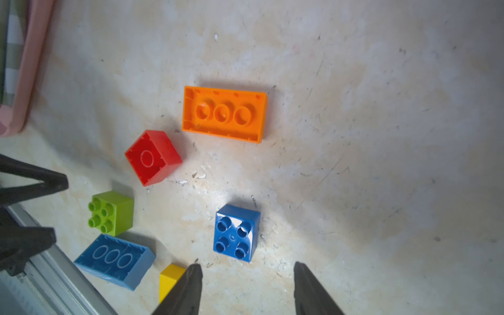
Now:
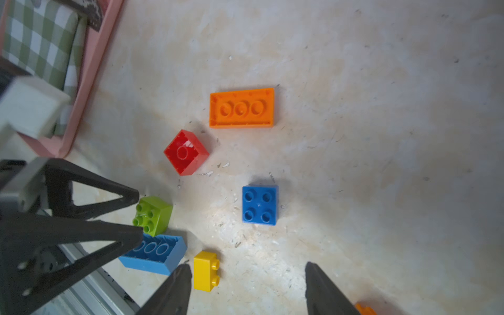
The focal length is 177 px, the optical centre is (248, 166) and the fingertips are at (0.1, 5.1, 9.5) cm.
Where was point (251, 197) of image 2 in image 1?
[225, 227]
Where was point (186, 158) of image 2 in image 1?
[152, 165]
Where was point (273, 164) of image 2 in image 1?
[257, 186]
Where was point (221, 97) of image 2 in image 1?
[200, 92]
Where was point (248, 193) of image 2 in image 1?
[222, 222]
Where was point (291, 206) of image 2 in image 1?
[272, 237]
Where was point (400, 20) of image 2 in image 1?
[458, 20]
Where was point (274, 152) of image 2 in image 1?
[259, 171]
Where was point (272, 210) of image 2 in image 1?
[247, 245]
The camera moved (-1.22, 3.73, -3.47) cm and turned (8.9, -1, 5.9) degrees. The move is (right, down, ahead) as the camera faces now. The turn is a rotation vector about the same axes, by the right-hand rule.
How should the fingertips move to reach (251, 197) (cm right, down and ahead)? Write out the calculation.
Same point in image 1: (225, 227)
Lens distortion: small
With the camera's turn undone = (225, 227) rotated by (-8.9, 1, -5.9) degrees = (235, 262)
Parallax in y = 262 − 197 = 65 px
Pixels from centre = 262 − 166 = 96 px
Depth = (focal length × move down − pixels from centre × move ahead) ÷ parallax = (177 × 3.73 − 96 × (-3.47)) ÷ 65 = (660.21 − (-333.12)) ÷ 65 = 993.33 ÷ 65 = 15.3 cm
Right of the camera ≈ 0.3 cm
Down from the camera ≈ 2.5 cm
Offset = (right, down, depth) − fingertips = (0.3, 2.5, 15.3) − (0.1, 5.1, 9.5) = (0.2, -2.6, 5.8) cm
Between the fingers? no
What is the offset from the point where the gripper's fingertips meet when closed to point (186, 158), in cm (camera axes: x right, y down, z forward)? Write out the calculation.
Same point in image 1: (152, 165)
Lens distortion: small
With the camera's turn undone = (152, 165) rotated by (-8.9, 1, -5.9) degrees = (156, 202)
Parallax in y = 202 − 158 = 44 px
Pixels from centre = 202 − 166 = 36 px
Depth = (focal length × move down − pixels from centre × move ahead) ÷ parallax = (177 × 3.73 − 36 × (-3.47)) ÷ 44 = (660.21 − (-124.92)) ÷ 44 = 785.13 ÷ 44 = 17.8 cm
Right of the camera = (x − centre x) × depth ÷ focal length = (186 − 248) × 17.8 ÷ 177 = -6.2 cm
Down from the camera = (y − centre y) × depth ÷ focal length = (158 − 166) × 17.8 ÷ 177 = -0.8 cm
Offset = (right, down, depth) − fingertips = (-6.2, -0.8, 17.8) − (0.1, 5.1, 9.5) = (-6.3, -5.9, 8.3) cm
Between the fingers? no
